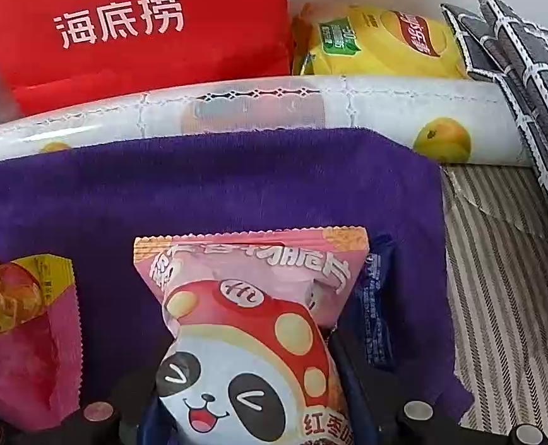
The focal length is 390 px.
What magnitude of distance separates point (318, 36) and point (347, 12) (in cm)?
5.1

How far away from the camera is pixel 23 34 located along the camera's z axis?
0.213 metres

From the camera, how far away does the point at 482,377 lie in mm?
158

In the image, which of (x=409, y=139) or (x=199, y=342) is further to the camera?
(x=409, y=139)

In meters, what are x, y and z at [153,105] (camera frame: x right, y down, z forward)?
(-0.071, -0.071, 0.217)

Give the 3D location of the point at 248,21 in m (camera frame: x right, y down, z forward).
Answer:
(-0.015, -0.124, 0.217)

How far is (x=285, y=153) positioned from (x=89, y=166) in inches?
4.68

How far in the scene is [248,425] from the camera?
0.075m

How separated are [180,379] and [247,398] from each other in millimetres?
16

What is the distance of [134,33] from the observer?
222mm

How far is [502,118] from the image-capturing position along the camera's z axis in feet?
0.717

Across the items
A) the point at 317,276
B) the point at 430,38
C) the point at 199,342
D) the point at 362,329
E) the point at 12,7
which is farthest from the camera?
the point at 430,38

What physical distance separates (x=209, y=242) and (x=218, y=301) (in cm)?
3.0

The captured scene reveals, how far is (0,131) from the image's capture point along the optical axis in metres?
0.219

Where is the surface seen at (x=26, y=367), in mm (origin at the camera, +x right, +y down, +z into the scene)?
(-105, 61, 133)

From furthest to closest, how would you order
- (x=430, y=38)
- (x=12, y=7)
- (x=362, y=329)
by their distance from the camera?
(x=430, y=38) > (x=12, y=7) > (x=362, y=329)

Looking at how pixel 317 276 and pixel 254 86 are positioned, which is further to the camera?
pixel 254 86

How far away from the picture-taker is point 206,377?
7.9 centimetres

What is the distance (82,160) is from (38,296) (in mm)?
96

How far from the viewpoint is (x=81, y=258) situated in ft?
0.663

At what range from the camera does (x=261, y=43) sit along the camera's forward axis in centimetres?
23.0

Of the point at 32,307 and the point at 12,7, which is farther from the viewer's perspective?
the point at 12,7

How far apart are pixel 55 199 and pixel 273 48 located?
0.563ft
